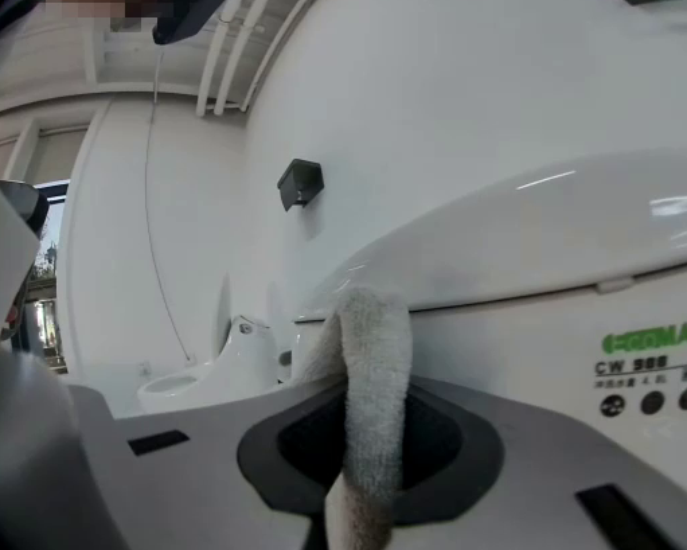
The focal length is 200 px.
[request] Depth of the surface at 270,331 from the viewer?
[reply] 39.2 inches
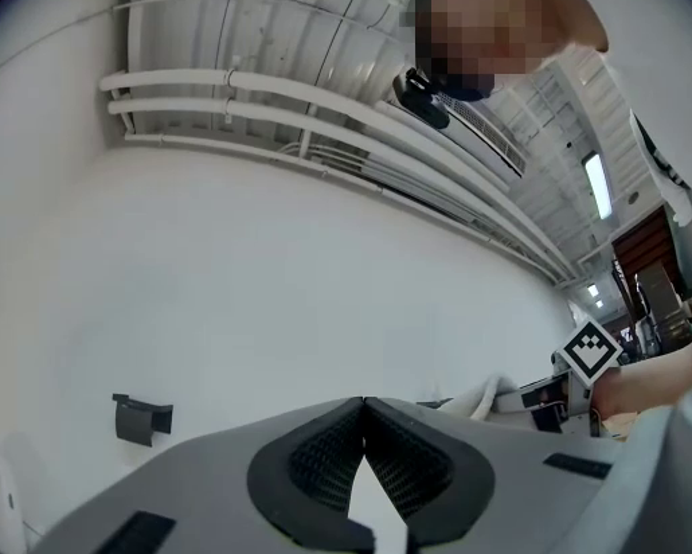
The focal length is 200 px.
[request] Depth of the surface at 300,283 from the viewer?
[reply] 41.0 inches
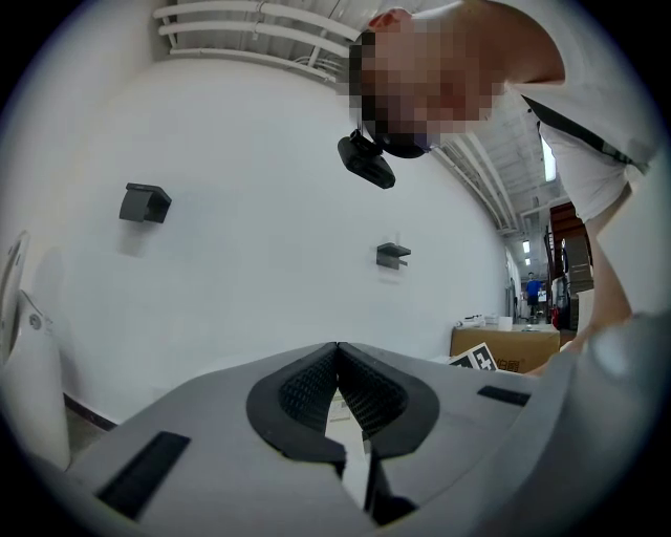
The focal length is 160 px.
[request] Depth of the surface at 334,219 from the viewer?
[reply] 32.1 inches
